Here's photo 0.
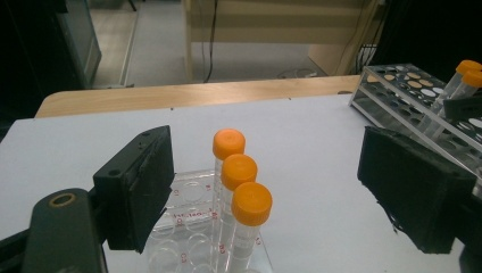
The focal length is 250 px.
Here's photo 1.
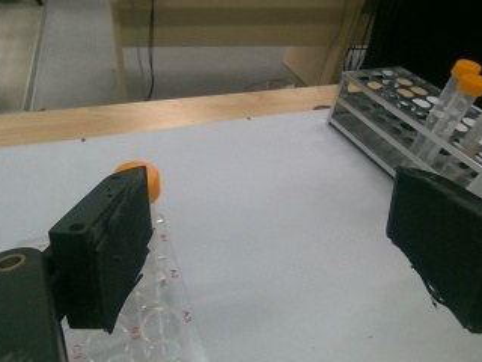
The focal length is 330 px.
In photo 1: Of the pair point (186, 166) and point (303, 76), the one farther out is point (303, 76).
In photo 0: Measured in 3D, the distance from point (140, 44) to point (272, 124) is 220.9 centimetres.
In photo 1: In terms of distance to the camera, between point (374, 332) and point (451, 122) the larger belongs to point (451, 122).
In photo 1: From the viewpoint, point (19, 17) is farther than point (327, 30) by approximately 83.3 centimetres.
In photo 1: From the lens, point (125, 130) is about 40.8 centimetres away.
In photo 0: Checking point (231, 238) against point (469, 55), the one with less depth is point (231, 238).
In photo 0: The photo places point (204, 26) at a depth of 140.6 centimetres.
